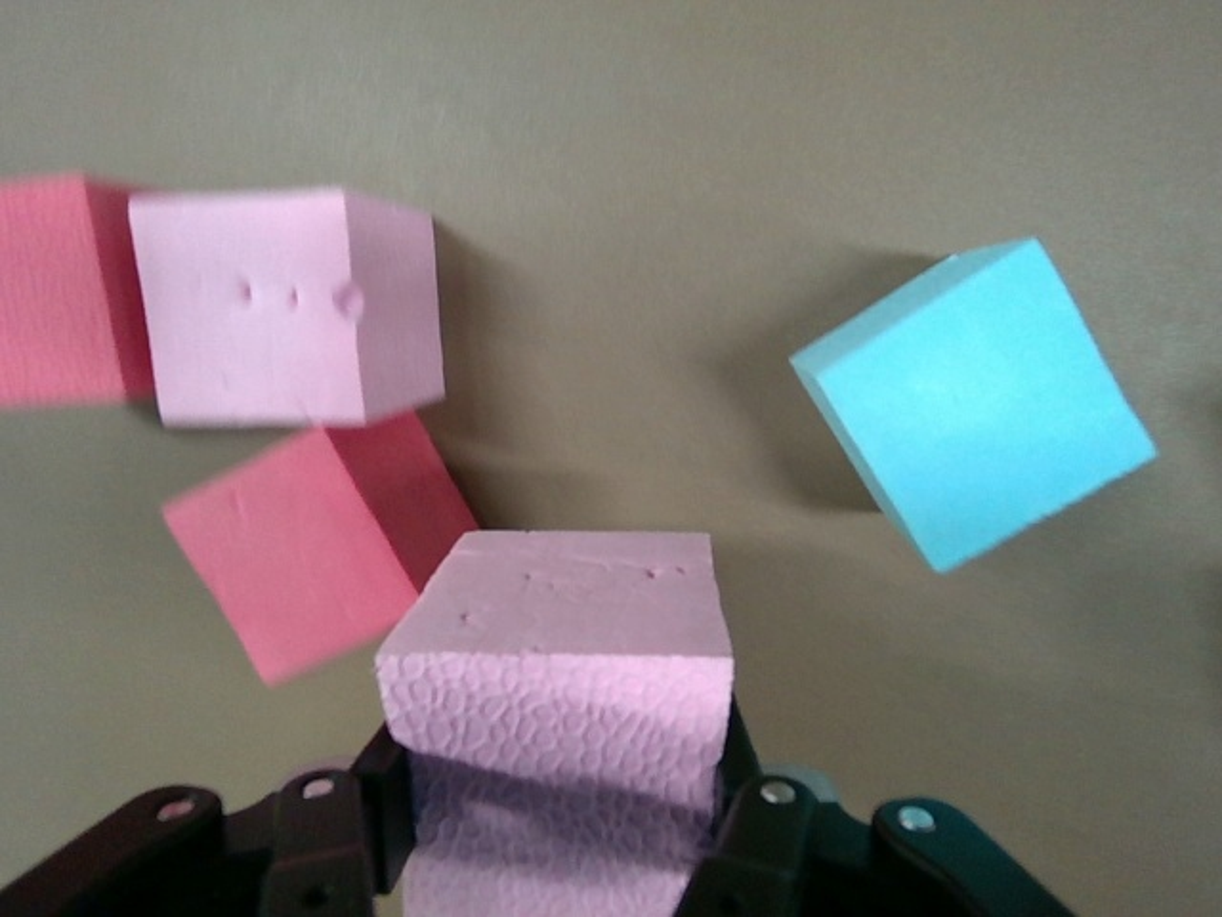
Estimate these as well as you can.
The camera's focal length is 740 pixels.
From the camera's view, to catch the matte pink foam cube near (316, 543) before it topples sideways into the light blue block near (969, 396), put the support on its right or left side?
right
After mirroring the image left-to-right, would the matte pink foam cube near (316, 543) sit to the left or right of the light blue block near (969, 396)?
right
